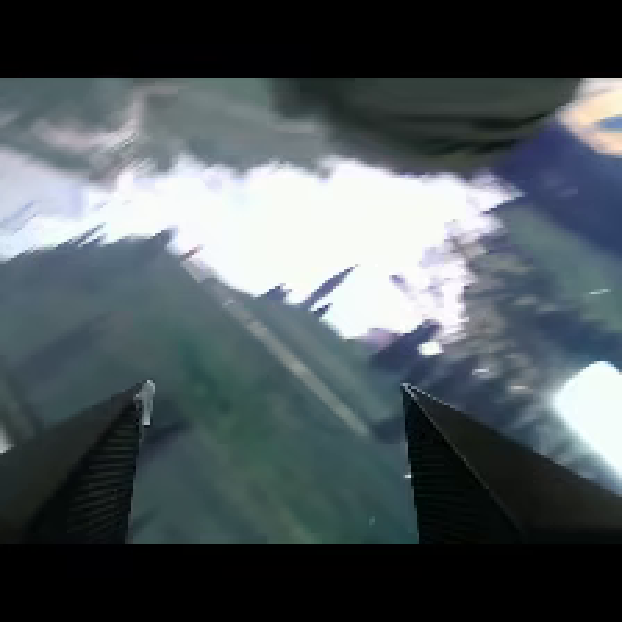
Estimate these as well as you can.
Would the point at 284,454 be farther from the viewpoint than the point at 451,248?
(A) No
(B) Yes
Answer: A
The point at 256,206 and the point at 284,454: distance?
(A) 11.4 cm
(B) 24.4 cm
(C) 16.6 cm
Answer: B
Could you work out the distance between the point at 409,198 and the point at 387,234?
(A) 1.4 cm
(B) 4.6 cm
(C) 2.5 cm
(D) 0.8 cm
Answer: B
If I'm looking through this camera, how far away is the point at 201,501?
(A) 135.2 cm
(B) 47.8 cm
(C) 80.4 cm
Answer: B
